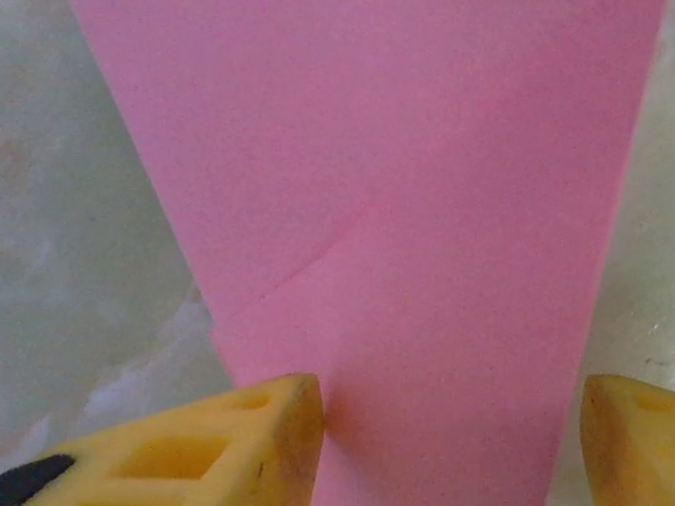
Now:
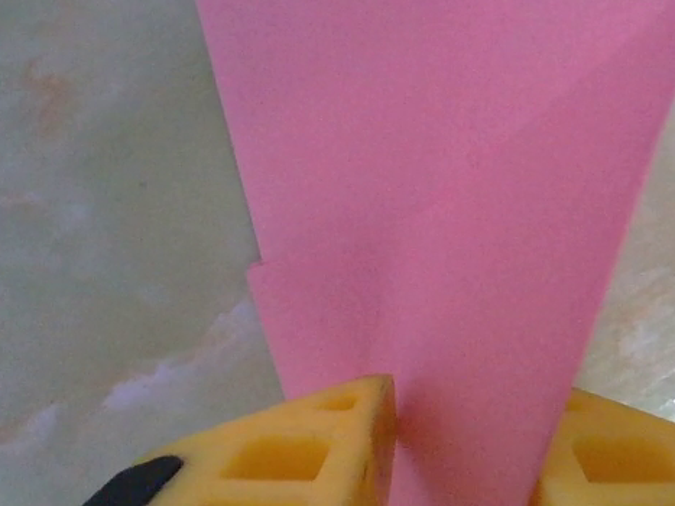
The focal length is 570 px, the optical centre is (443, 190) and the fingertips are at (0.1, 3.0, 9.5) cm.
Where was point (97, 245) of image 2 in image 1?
[62, 274]
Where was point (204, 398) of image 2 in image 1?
[162, 396]
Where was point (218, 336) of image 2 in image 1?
[168, 339]
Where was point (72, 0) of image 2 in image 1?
[20, 75]
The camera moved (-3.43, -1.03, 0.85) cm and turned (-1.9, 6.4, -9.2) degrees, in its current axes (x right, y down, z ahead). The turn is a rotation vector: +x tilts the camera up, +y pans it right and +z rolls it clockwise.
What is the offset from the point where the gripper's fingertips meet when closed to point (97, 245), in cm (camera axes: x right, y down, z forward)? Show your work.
Match in image 1: (62, 274)
Lens distortion: small
Without the rotation = (62, 274) rotated by (1.9, -6.4, 9.2) degrees = (-45, 189)
Parallax in x = -45 - 97 = -142 px
Pixels from centre = -45 - 443 = -488 px
Depth = (focal length * move right - pixels from centre * move ahead) / parallax = (570 * (-3.43) - (-488) * 0.85) / (-142) = (-1955.1 - (-414.8)) / (-142) = -1540.3 / (-142) = 10.8 cm
Right of the camera = (x - centre x) * depth / focal length = (97 - 443) * 10.8 / 570 = -6.6 cm
Down from the camera = (y - centre y) * depth / focal length = (245 - 190) * 10.8 / 570 = 1.0 cm
From the fingertips = (right, down, depth) - fingertips = (-6.6, 1.0, 10.8) - (0.1, 3.0, 9.5) = (-6.7, -2.0, 1.3) cm
Between the fingers? no
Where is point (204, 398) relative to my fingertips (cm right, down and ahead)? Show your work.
Match in image 1: (162, 396)
Lens distortion: small
Without the rotation = (162, 396) rotated by (1.9, -6.4, 9.2) degrees = (51, 333)
Parallax in x = 51 - 204 = -153 px
Pixels from centre = 51 - 443 = -392 px
Depth = (focal length * move right - pixels from centre * move ahead) / parallax = (570 * (-3.43) - (-392) * 0.85) / (-153) = (-1955.1 - (-333.2)) / (-153) = -1621.9 / (-153) = 10.6 cm
Right of the camera = (x - centre x) * depth / focal length = (204 - 443) * 10.6 / 570 = -4.4 cm
Down from the camera = (y - centre y) * depth / focal length = (398 - 190) * 10.6 / 570 = 3.9 cm
From the fingertips = (right, down, depth) - fingertips = (-4.4, 3.9, 10.6) - (0.1, 3.0, 9.5) = (-4.5, 0.9, 1.1) cm
Between the fingers? maybe
